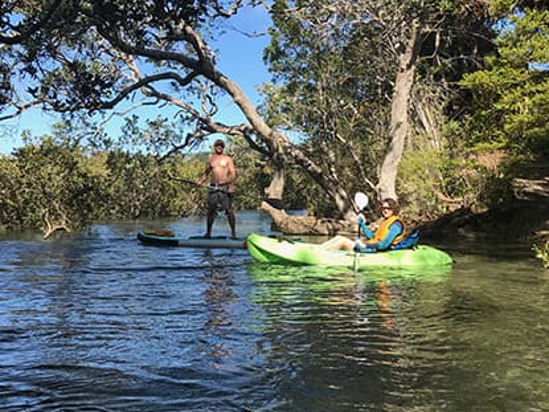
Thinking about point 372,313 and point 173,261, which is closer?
point 372,313

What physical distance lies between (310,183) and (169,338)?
29.9 metres

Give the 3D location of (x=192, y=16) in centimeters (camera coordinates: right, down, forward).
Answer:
(-87, -200, 600)

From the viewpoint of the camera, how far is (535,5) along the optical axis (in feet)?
64.6

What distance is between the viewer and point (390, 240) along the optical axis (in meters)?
10.3

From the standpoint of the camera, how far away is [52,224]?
1909 cm

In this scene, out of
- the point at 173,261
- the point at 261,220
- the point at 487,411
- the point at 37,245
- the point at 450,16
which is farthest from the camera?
the point at 261,220

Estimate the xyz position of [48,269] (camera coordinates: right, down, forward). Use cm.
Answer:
(-408, 114, 1030)

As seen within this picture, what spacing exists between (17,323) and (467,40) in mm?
21415

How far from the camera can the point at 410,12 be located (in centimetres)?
1508

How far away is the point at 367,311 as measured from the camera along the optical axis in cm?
683

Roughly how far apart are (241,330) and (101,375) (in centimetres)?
176

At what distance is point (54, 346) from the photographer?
5.10 m

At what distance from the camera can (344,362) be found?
15.7ft

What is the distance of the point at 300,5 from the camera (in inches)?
649

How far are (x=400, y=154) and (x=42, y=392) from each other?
15987 mm

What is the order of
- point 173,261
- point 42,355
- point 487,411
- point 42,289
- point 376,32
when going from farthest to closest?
point 376,32 > point 173,261 > point 42,289 > point 42,355 > point 487,411

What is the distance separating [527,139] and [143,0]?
15.1 m

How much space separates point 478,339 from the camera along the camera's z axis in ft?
18.1

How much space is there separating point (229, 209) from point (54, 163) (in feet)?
24.6

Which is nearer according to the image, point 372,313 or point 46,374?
point 46,374

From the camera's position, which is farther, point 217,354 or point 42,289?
point 42,289

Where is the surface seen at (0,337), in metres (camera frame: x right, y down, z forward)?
(-2.56, 1.22, 5.34)
